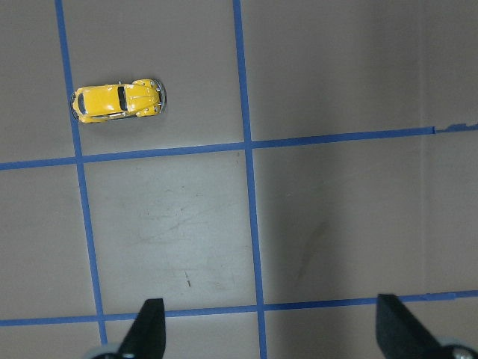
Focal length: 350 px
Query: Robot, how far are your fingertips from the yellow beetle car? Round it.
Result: 0.38 m
